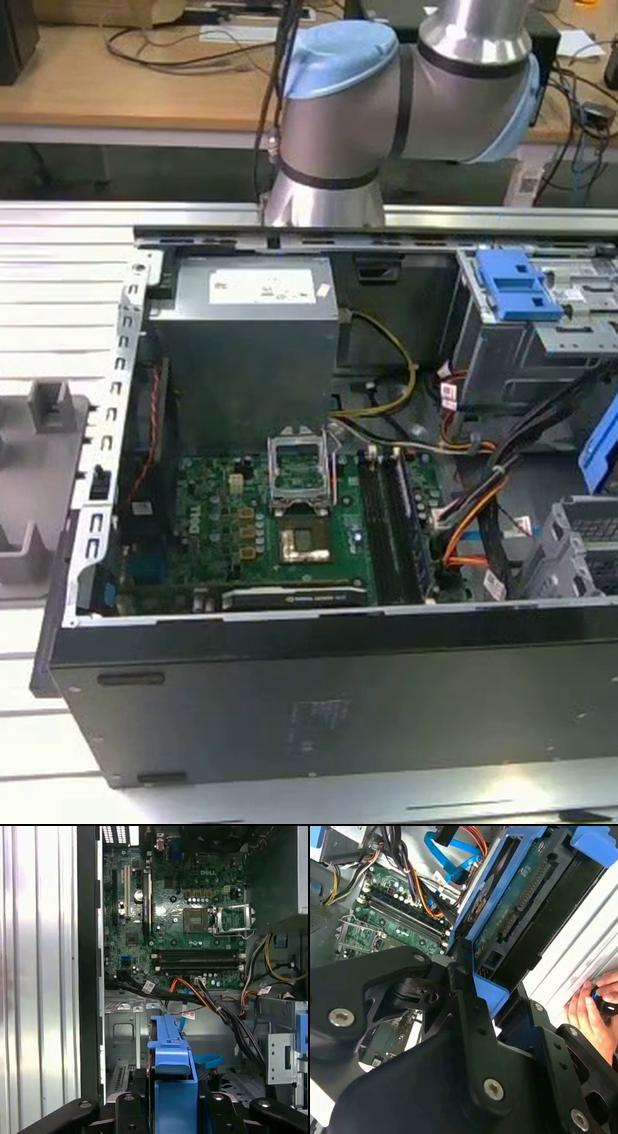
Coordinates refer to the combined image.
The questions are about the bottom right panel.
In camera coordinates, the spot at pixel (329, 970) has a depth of 8 centimeters.
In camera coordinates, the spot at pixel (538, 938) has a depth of 12 centimeters.
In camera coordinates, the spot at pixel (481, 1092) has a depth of 6 centimeters.
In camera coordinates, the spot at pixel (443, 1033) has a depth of 8 centimeters.
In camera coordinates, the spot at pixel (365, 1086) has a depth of 6 centimeters.
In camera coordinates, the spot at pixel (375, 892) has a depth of 40 centimeters.
